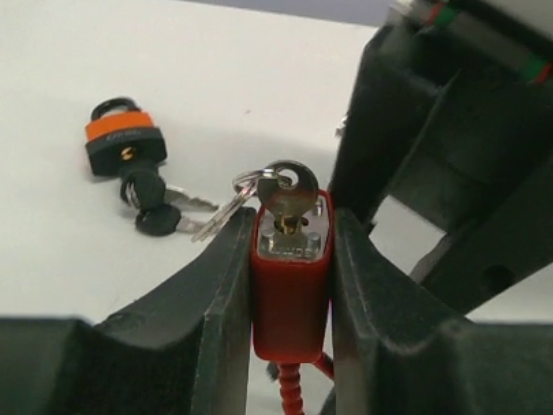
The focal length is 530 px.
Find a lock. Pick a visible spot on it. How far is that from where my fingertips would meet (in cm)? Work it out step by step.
Where the fingertips would meet: pixel (292, 218), depth: about 14.9 cm
Lock: pixel (122, 134), depth: about 32.0 cm
Ahead = object depth - fingertip depth = 32.0 - 14.9 = 17.1 cm
Right of the fingertips: about -10.7 cm
Down from the fingertips: about -2.9 cm
Distance = sqrt(ahead^2 + right^2 + down^2) = sqrt(17.1^2 + (-10.7)^2 + (-2.9)^2) = 20.4 cm
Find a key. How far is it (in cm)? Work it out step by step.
Position in the image: (164, 220)
Edges: (135, 220), (194, 220)
Apparent span = 194 - 135 = 59 px
True span: about 3.2 cm
Depth = focal length * true span / apparent span = 530 * 3.2 / 59 = 28.7 cm
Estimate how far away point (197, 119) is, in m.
0.378
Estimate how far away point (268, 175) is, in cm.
12.6
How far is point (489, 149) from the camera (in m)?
0.134
